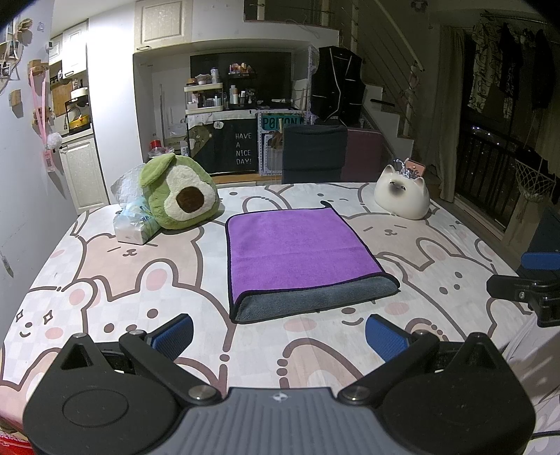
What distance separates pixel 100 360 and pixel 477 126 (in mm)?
3431

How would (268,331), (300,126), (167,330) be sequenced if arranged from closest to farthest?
(167,330) < (268,331) < (300,126)

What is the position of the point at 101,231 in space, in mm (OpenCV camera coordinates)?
(-487, -66, 595)

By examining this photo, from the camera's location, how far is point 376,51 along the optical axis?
5.638 ft

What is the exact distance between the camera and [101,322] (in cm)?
36.5

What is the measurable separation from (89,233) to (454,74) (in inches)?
140.52

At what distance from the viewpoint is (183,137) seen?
7.279ft

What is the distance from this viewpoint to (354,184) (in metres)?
0.866

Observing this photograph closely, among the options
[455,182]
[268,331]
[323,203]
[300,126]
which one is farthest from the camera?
[455,182]

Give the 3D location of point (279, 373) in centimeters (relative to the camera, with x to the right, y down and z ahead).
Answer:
(0.0, 15.6, 32.2)

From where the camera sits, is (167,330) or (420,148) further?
(420,148)

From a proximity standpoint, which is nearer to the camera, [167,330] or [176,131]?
[167,330]

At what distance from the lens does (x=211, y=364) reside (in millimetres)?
329

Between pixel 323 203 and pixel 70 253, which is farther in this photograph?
pixel 323 203

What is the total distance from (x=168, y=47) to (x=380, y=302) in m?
2.282

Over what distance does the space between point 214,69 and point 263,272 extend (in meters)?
2.118

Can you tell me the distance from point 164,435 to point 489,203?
10.781ft

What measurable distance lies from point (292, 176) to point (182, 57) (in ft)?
5.798

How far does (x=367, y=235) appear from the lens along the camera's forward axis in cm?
60.4

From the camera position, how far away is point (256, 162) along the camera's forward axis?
89.49 inches

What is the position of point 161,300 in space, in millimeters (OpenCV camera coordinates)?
(-204, 78, 420)

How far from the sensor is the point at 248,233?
58.3cm

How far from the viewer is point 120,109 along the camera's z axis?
1.625 metres
